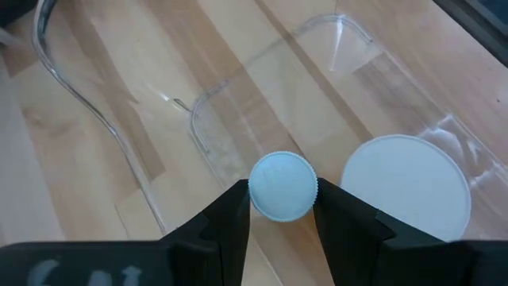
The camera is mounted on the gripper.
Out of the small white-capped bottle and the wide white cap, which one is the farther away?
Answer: wide white cap
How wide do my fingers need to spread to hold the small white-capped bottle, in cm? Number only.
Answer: 2.5
